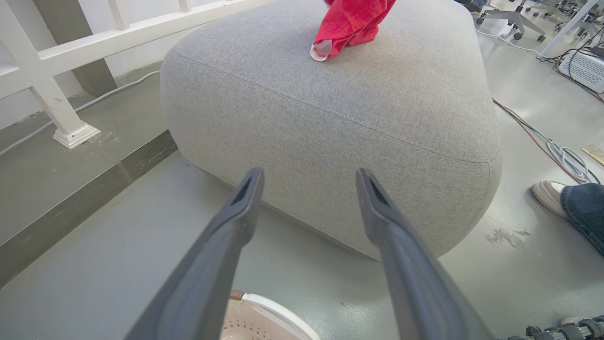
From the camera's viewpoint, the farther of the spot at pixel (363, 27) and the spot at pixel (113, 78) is the spot at pixel (113, 78).
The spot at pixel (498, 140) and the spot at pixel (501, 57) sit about 183.2 cm from each other.
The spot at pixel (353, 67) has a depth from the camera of 31.2 cm.
